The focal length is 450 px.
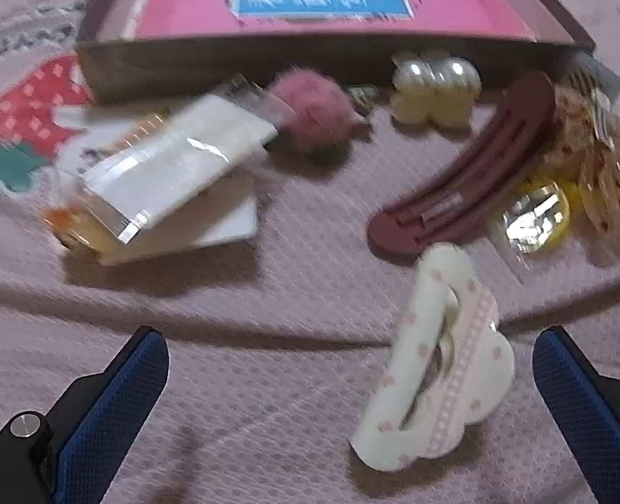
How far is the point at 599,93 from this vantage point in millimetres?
189

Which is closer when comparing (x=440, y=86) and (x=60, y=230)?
(x=60, y=230)

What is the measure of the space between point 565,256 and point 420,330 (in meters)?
0.093

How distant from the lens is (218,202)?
0.167m

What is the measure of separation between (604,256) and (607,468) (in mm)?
141

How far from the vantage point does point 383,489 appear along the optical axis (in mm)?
137

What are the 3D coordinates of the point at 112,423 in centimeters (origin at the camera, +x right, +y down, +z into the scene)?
(-4.3, 3.8, 8.5)

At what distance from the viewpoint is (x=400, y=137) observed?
0.209m

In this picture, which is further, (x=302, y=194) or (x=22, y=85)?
(x=22, y=85)

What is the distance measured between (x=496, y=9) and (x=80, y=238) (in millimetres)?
324

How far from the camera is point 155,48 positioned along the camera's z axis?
0.631 feet

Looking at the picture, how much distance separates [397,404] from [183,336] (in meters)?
0.079

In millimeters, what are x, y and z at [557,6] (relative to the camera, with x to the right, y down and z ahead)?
(171, -169, 244)

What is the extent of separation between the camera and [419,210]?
0.597 feet

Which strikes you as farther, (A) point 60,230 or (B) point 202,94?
(B) point 202,94

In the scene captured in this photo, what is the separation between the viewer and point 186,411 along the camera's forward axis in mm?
144

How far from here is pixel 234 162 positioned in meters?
0.161

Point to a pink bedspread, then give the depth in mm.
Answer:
[240, 474], 136 mm
